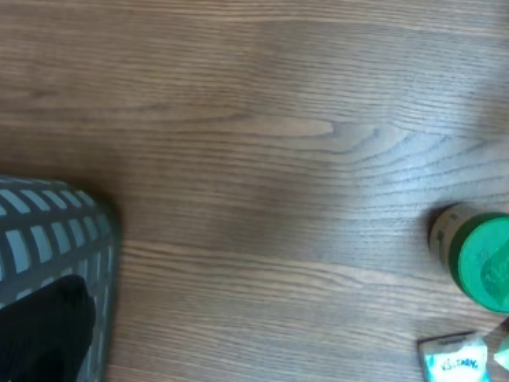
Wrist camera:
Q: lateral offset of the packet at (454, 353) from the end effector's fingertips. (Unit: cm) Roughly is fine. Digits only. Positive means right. +12
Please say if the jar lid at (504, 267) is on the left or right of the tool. right
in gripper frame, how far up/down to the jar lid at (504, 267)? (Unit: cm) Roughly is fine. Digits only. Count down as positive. +13
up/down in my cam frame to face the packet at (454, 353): down
